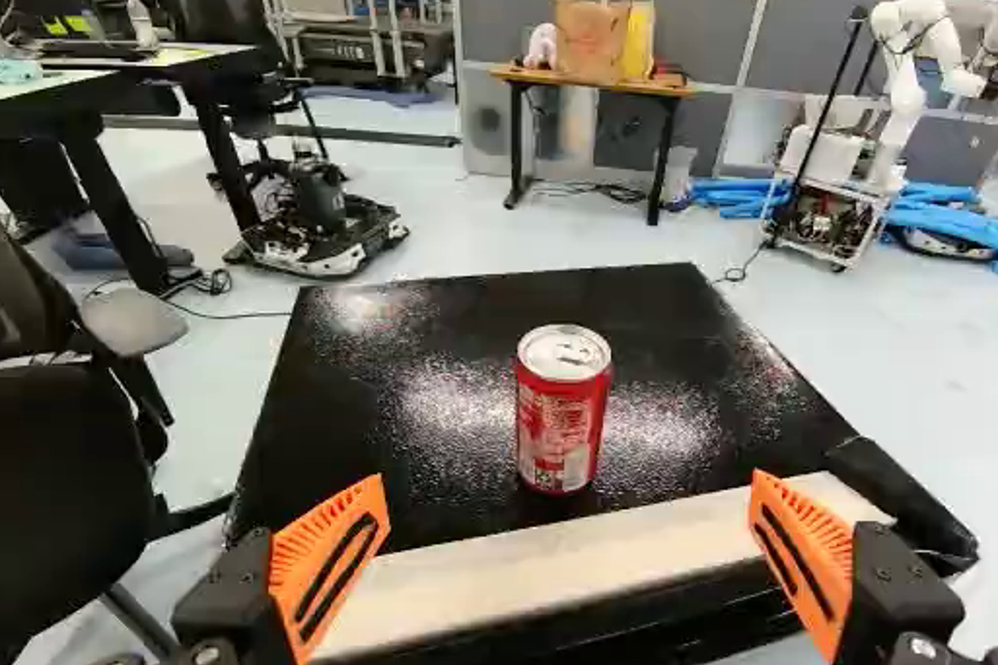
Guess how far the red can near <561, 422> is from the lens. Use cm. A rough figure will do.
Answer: Depth: 27 cm.
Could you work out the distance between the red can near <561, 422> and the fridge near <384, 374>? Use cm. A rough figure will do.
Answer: Best guess: 20 cm.
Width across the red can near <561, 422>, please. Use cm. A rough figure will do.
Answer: The red can near <561, 422>: about 5 cm.
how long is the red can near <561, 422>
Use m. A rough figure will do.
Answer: 0.11 m end to end.
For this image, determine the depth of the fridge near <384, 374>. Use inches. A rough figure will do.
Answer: 16 in, roughly.
